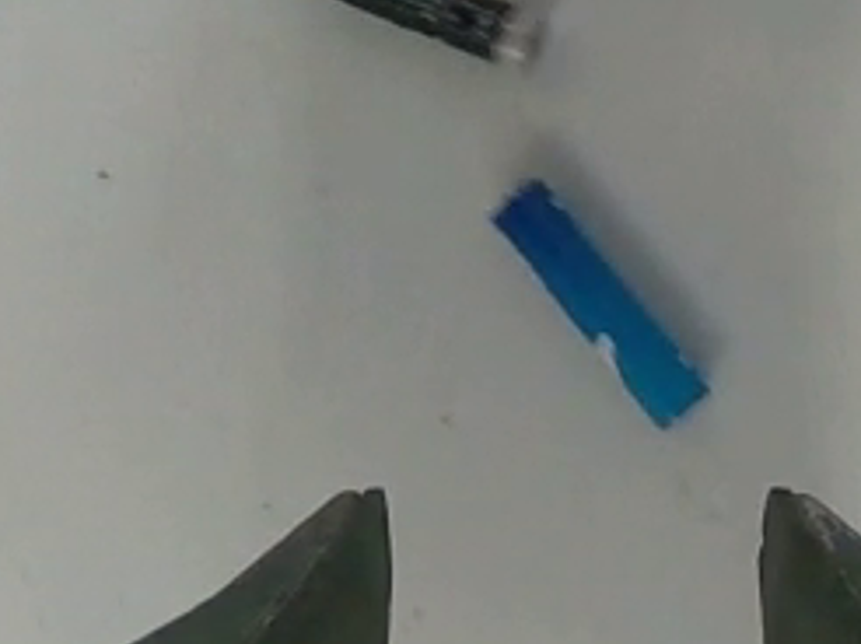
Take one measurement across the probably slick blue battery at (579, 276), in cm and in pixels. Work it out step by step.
True size: about 4.3 cm
Edges: (512, 193), (687, 411)
Size in pixels = sqrt((687 - 512)^2 + (411 - 193)^2) = 280 px
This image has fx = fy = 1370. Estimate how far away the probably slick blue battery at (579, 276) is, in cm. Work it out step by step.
Distance from the camera = focal length * true size / size in pixels = 1370 * 4.3 / 280 = 21.0 cm
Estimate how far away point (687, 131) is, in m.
0.21
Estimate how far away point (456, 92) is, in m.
0.22
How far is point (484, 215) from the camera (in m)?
0.22
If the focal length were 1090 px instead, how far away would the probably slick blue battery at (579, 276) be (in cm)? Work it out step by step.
Distance from the camera = focal length * true size / size in pixels = 1090 * 4.3 / 280 = 16.7 cm
